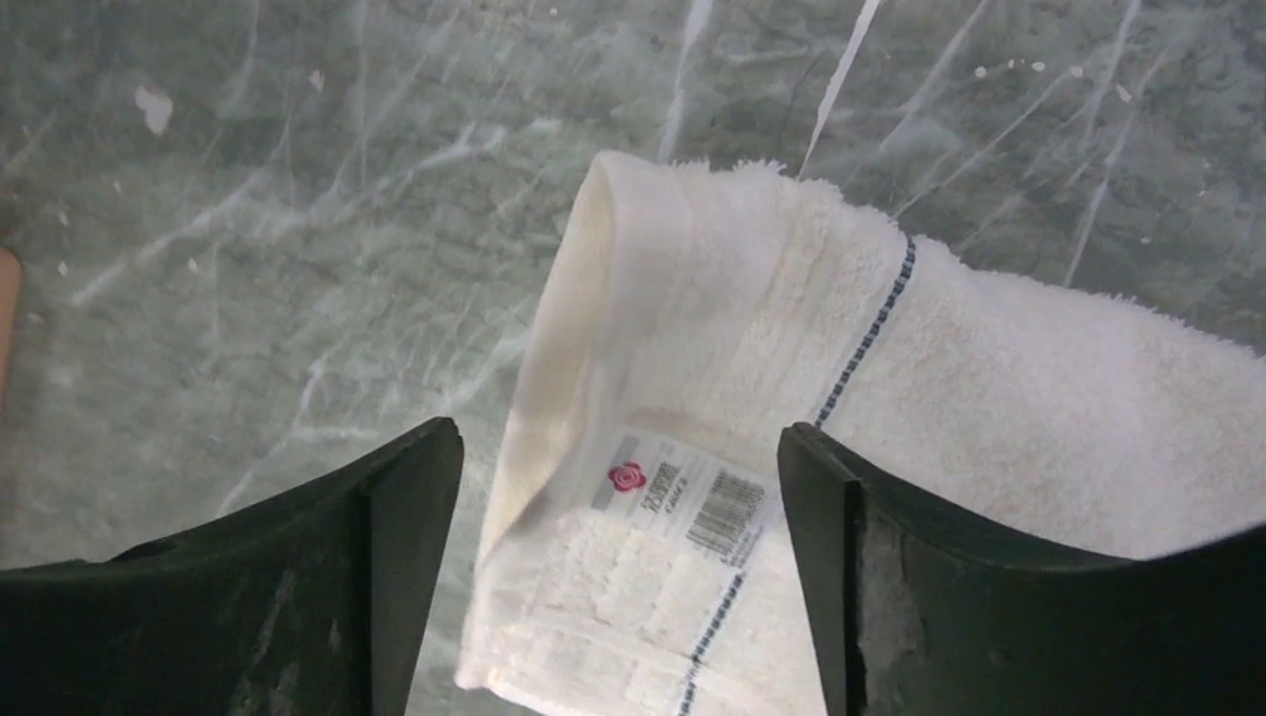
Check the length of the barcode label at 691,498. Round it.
I'd put the barcode label at 691,498 at 0.04m.

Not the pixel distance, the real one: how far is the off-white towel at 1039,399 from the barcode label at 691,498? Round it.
It comes to 0.09m.

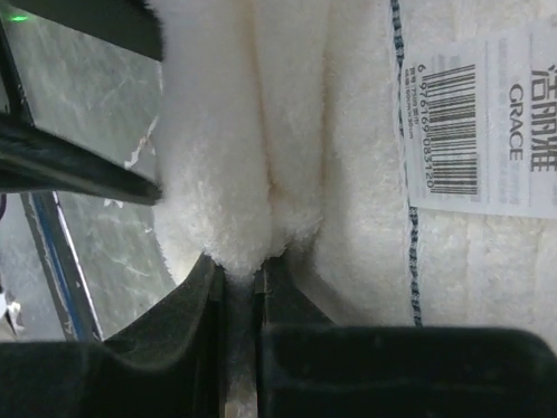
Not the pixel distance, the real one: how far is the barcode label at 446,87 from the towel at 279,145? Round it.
It comes to 0.04m.

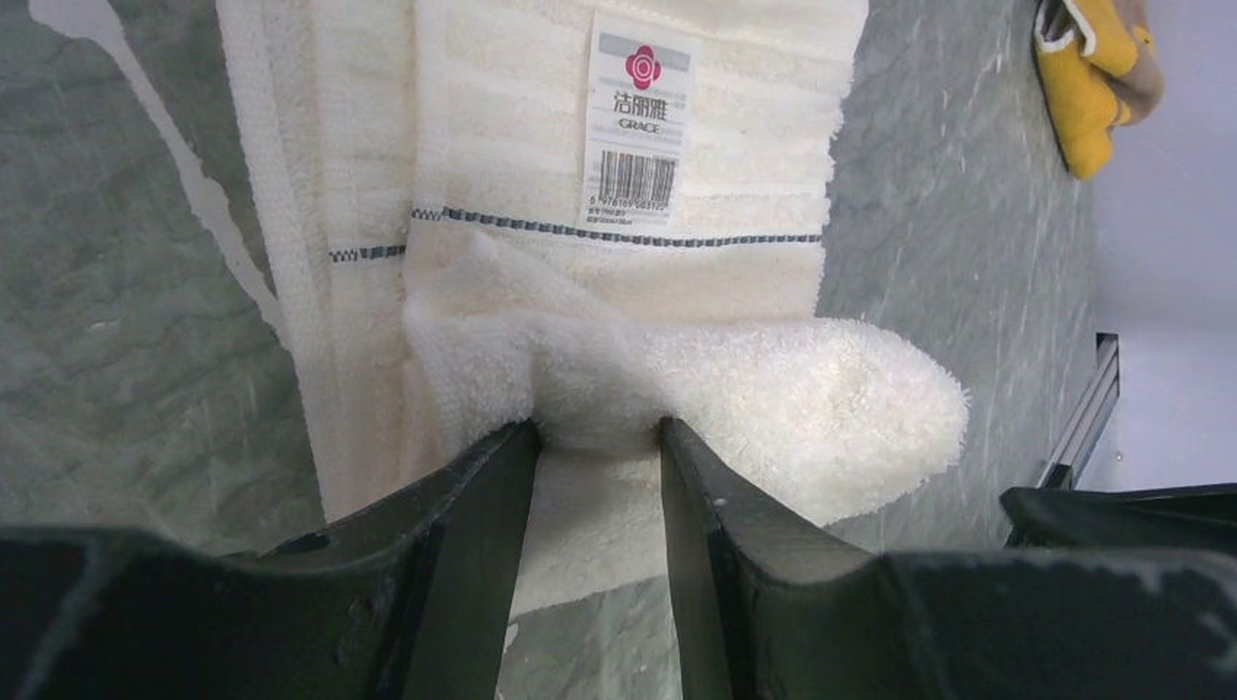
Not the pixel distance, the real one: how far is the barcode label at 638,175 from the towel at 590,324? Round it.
It comes to 0.05m.

